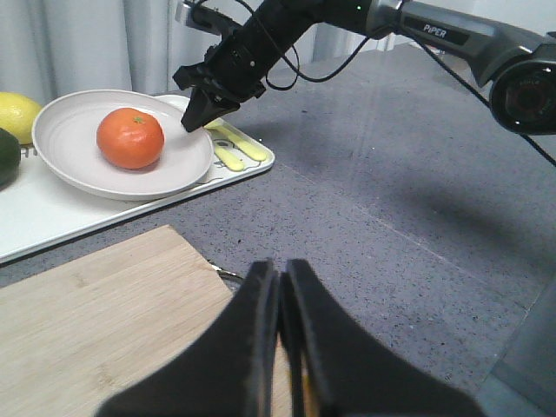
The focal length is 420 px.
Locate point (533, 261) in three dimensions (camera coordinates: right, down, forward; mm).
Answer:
(280, 80, 471)

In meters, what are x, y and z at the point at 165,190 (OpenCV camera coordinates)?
(-0.123, 0.002, 0.464)

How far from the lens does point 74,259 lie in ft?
1.30

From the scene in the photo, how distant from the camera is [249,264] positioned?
417 mm

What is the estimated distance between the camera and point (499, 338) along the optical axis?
0.38 metres

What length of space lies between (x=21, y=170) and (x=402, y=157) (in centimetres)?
50.9

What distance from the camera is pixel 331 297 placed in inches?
3.79

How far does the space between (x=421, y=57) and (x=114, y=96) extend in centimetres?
88.2

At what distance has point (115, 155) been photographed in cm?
47.0

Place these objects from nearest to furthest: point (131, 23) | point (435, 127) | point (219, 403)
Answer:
point (219, 403) < point (131, 23) < point (435, 127)

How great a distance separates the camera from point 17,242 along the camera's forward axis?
1.313 ft

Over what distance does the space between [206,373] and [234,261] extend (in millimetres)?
357

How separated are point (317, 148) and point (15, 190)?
1.289 feet

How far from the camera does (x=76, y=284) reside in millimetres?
352

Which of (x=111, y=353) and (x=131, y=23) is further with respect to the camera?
(x=131, y=23)

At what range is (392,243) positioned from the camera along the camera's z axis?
1.537ft

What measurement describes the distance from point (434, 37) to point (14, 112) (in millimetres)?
470

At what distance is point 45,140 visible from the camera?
47.7 centimetres

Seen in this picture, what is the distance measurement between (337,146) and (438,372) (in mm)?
383

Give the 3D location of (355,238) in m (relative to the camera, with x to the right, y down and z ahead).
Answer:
(0.085, 0.054, 0.470)

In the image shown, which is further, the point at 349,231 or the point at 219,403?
the point at 349,231

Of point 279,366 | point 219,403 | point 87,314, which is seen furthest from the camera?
point 87,314

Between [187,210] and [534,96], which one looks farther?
[187,210]
